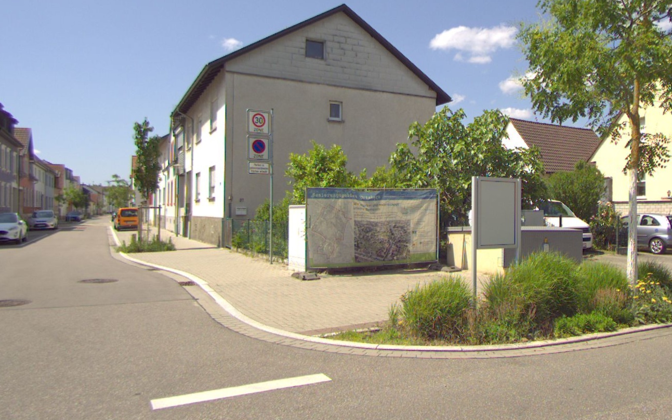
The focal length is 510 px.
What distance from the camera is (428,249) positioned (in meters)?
12.8

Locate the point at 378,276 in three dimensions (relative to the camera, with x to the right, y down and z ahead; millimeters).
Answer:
(938, 1396, 11173)

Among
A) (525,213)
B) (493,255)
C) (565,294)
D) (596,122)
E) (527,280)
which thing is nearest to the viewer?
(527,280)

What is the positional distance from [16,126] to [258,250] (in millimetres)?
53103

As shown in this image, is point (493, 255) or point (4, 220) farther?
point (4, 220)

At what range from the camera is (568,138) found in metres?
38.6

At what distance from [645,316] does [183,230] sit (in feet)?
94.0

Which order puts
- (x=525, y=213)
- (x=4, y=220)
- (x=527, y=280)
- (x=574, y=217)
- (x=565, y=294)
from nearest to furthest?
(x=527, y=280) → (x=565, y=294) → (x=525, y=213) → (x=574, y=217) → (x=4, y=220)

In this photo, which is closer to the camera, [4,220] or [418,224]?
[418,224]

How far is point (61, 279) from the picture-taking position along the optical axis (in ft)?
38.5

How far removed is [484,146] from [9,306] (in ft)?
36.6

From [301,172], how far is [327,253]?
2529 millimetres

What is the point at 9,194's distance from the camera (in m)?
50.0

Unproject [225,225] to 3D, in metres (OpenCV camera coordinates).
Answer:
(-4.28, 0.59, 20.78)

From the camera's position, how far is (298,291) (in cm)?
980

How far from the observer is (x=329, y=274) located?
11.8m

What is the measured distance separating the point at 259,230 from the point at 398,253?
705 centimetres

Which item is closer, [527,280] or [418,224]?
[527,280]

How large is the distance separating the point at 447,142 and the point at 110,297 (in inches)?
370

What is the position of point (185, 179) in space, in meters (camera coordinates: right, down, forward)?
(-9.03, -1.80, 32.44)

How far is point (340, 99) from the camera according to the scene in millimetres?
23367

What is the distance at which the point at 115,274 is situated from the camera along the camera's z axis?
12.9 meters

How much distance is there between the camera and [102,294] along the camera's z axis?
9.85 metres
